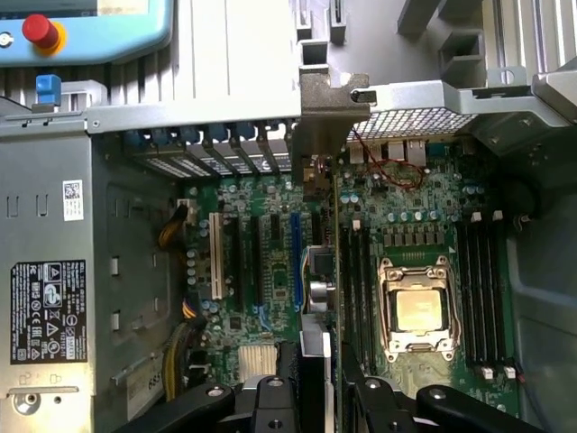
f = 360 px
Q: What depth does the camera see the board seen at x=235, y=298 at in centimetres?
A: 35.8
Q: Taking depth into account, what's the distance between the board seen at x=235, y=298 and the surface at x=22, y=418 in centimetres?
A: 18.4
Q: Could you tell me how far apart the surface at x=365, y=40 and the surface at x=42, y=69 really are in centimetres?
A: 36.1
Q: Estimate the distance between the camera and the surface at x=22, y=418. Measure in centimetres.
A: 21.8
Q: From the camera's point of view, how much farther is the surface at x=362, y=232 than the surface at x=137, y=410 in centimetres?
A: 8.4
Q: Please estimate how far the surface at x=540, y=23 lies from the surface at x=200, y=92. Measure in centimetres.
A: 37.8
